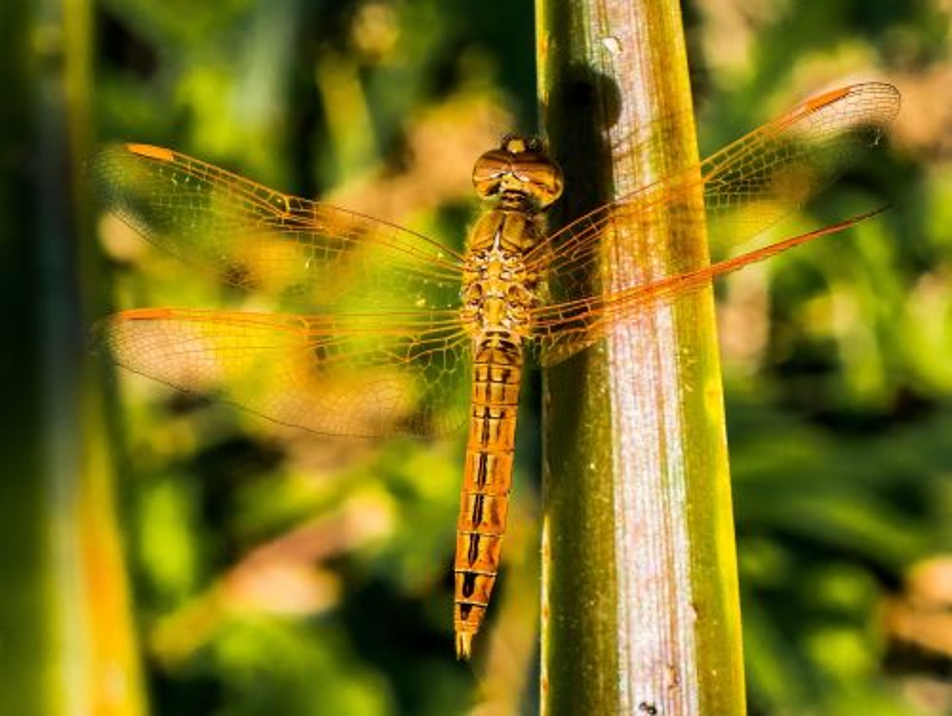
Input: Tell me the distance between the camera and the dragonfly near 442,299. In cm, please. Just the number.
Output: 9.5
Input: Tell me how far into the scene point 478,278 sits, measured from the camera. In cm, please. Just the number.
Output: 9.2
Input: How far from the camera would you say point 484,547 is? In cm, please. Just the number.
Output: 8.7
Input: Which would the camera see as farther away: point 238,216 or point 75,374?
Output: point 238,216
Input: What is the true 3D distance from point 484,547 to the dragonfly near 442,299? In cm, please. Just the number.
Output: 1.6
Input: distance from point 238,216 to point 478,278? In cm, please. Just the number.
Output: 1.5
